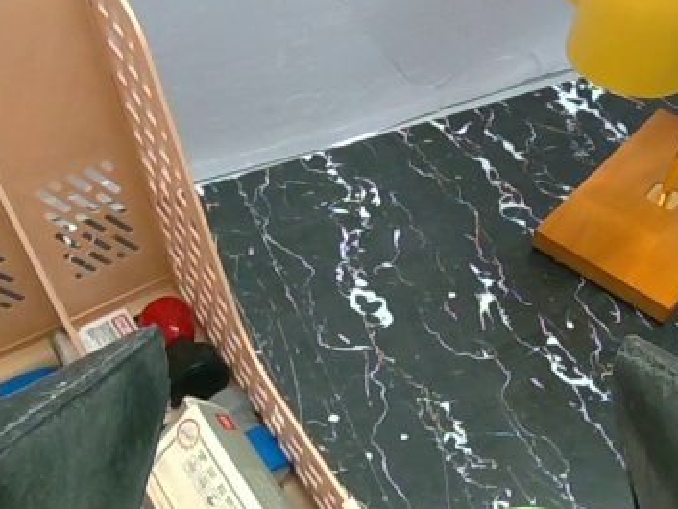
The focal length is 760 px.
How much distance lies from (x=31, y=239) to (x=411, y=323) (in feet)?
0.865

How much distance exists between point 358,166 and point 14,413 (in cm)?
58.4

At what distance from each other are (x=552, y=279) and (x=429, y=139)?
19.1cm

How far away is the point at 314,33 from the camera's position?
0.643 metres

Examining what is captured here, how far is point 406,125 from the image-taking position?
0.710 meters

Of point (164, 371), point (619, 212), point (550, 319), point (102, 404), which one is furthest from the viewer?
point (619, 212)

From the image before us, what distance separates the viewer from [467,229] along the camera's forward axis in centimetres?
61.8

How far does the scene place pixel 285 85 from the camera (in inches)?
26.13

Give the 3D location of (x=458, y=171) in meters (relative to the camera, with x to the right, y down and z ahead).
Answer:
(0.106, -0.073, 0.664)

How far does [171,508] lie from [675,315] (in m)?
0.381

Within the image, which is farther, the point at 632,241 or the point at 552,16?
the point at 552,16

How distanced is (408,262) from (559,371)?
147 millimetres

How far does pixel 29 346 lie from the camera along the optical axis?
53.2cm

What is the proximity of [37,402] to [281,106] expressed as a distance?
58.9cm

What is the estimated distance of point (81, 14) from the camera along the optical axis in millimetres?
404

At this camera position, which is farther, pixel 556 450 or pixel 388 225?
pixel 388 225

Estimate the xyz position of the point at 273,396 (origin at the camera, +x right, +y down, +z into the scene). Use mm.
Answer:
(-35, 78, 420)

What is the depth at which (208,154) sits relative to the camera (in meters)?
0.673

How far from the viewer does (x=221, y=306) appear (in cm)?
45.0

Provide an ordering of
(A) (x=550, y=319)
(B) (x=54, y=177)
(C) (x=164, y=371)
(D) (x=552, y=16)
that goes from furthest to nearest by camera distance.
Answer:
(D) (x=552, y=16)
(A) (x=550, y=319)
(B) (x=54, y=177)
(C) (x=164, y=371)

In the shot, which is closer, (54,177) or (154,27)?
(54,177)

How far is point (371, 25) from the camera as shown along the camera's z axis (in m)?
0.660

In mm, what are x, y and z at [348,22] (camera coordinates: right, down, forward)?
(9, -199, 648)
